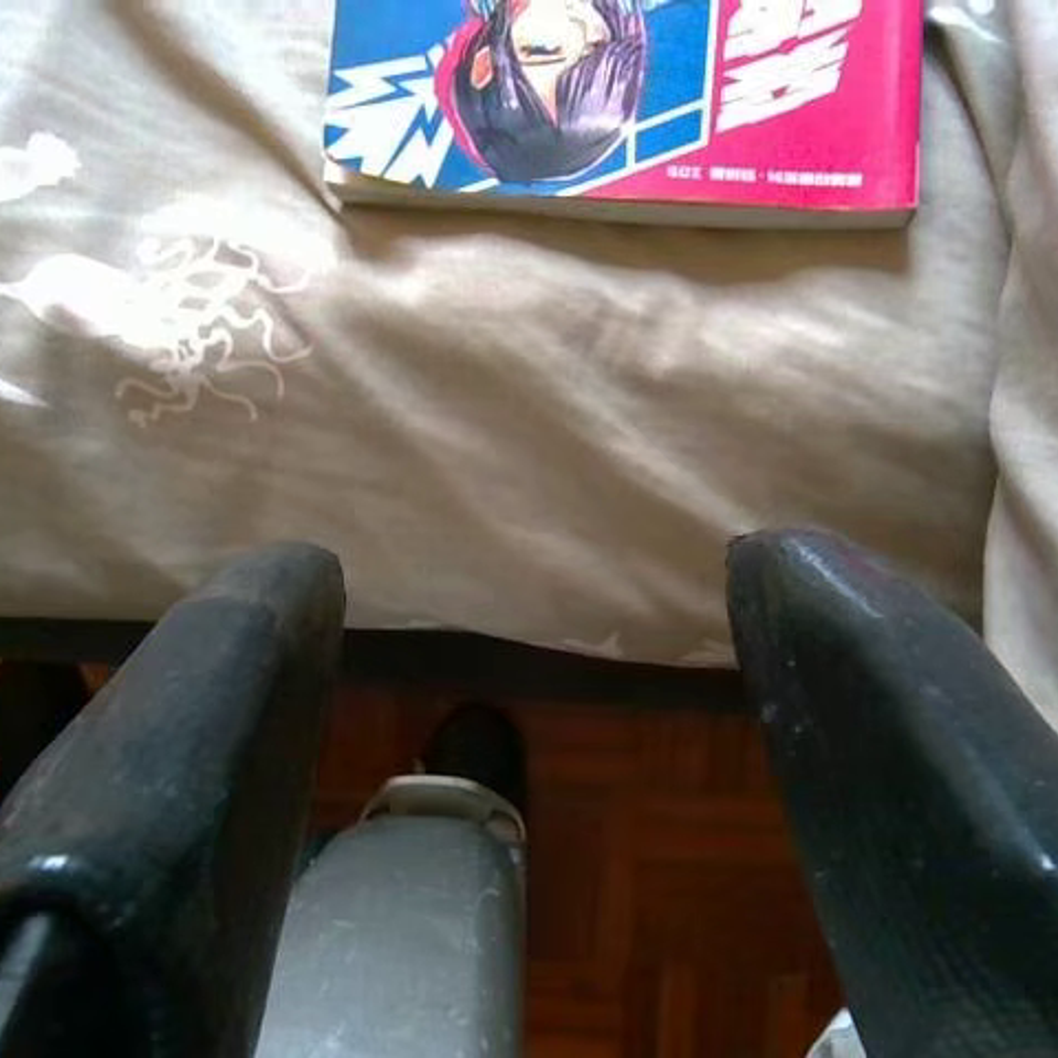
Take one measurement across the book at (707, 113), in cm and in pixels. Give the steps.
True span ≈ 15.4 cm
Endpoints: (325, 113), (918, 113)
Span in pixels = 918 - 325 = 593 px
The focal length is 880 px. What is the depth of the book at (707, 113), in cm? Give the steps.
Distance = focal length · true span / span in pixels = 880 · 15.4 / 593 = 22.9 cm
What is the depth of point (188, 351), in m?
0.244
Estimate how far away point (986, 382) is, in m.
0.223
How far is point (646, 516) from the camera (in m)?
0.250
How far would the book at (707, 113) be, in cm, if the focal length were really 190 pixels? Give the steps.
Distance = focal length · true span / span in pixels = 190 · 15.4 / 593 = 4.9 cm
